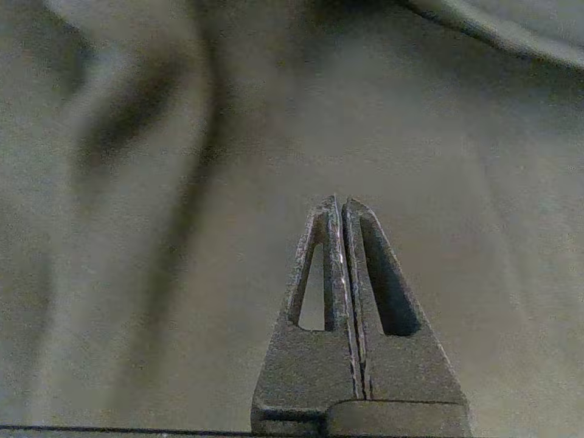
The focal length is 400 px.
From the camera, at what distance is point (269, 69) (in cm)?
17.1

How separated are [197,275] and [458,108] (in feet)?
0.45

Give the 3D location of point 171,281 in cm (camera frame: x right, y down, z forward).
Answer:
(-5.0, 2.6, 16.5)

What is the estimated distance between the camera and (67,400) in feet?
0.51

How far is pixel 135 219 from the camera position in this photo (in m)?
0.16

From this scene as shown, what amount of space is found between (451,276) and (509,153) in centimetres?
6.2

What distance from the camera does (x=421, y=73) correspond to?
175 mm

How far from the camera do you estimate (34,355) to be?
161mm

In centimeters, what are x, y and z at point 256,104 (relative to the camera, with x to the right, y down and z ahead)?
(-1.5, -5.0, 17.2)

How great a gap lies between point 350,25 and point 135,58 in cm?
8.9

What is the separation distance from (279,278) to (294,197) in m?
0.04

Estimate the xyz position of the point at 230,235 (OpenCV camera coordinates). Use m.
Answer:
(-0.026, 0.007, 0.171)

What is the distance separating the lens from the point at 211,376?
0.545 ft

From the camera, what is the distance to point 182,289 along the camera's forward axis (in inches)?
6.55

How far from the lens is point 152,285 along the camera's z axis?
16.3cm

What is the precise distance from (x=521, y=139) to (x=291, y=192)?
0.11 m

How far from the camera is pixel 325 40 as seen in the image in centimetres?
17.0

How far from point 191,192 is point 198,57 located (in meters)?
0.06
